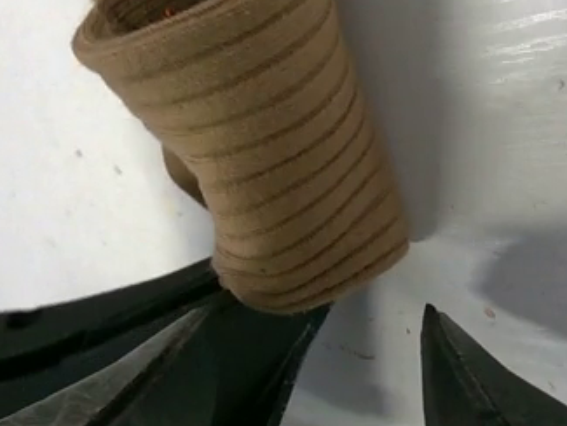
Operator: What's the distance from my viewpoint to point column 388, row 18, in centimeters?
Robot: 14.1cm.
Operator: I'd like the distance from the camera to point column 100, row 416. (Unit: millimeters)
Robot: 89mm.
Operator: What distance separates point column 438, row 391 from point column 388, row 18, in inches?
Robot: 3.0in.
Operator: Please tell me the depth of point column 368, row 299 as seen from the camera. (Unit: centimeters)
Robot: 18.2cm.
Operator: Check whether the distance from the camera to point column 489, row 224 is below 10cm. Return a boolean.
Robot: False
